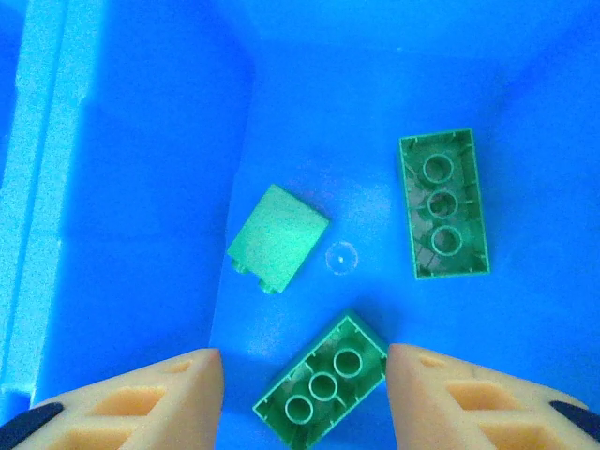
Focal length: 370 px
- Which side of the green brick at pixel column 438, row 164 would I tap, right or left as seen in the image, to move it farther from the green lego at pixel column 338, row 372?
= left
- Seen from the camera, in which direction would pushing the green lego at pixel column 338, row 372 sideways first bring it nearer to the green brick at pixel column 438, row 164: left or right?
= right
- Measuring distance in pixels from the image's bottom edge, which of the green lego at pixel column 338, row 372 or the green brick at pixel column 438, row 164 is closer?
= the green lego
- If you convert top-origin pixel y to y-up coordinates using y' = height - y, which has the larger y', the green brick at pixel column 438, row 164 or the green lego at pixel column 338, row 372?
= the green brick
